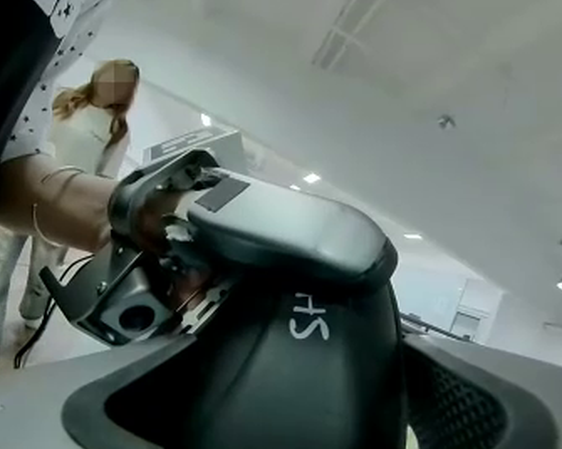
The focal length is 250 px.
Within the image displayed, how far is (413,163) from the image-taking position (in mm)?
3245

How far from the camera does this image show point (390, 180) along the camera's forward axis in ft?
11.19

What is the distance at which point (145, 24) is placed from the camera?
8.597 feet

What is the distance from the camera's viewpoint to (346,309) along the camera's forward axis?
0.08 m

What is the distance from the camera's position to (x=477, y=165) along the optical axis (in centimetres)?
306.0

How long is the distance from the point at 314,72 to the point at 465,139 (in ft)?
7.47

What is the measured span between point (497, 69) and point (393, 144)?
5.245 ft

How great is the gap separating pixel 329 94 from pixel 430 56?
1306 mm

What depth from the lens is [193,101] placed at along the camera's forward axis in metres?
3.15

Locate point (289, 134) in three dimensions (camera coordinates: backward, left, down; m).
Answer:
(-3.309, -0.108, -1.221)

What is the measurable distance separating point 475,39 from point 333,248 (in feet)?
10.05

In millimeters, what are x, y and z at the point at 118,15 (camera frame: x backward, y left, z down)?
(-2545, 2313, -2856)

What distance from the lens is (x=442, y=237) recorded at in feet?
11.96

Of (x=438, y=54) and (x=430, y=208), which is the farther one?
(x=430, y=208)

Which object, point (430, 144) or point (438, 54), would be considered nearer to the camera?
point (438, 54)

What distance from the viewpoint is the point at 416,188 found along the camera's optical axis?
340.1 centimetres

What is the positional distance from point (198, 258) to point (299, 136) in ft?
11.21

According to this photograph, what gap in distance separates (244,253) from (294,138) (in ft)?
11.31

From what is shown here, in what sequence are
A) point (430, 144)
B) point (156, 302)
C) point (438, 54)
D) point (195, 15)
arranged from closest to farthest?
point (156, 302) < point (438, 54) < point (195, 15) < point (430, 144)

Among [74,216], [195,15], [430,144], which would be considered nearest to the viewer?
[74,216]

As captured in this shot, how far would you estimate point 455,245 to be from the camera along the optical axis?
3672 mm

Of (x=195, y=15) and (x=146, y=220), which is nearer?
(x=146, y=220)

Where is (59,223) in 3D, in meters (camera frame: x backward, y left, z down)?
(-0.163, 0.172, 0.001)
